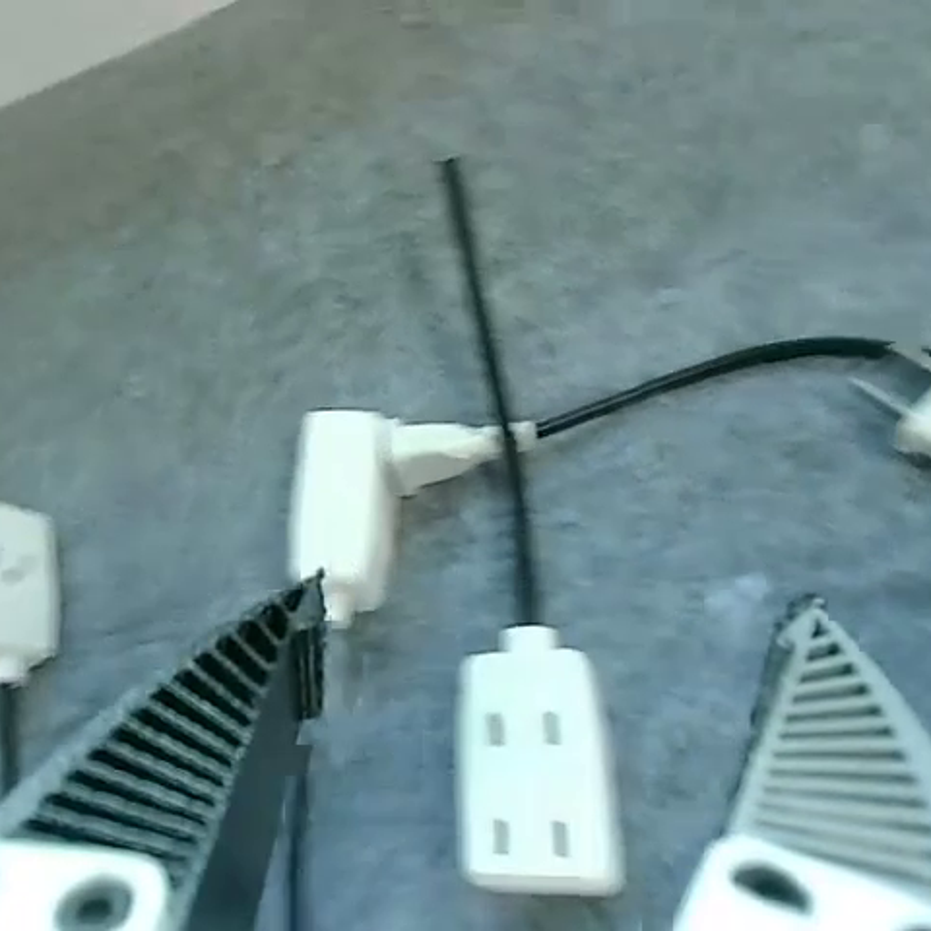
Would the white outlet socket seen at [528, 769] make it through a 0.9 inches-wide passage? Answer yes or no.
No
